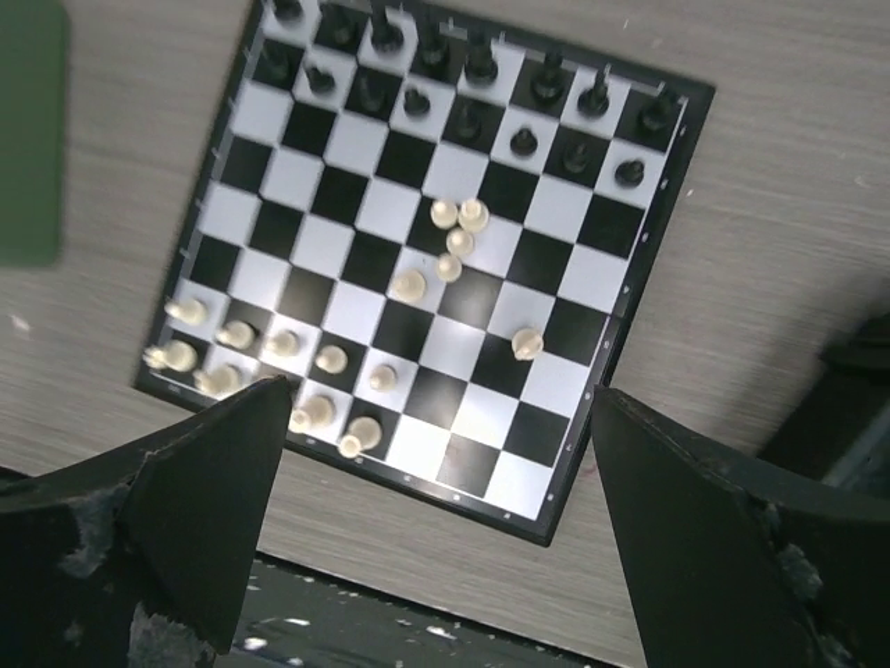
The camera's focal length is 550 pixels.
the board at (320,184) lateral position vs fingertips	left: 0.074 m
gap fingertips the small black pawn at (632,170)	0.210 m
the board at (320,184) distance from viewpoint	0.327 m
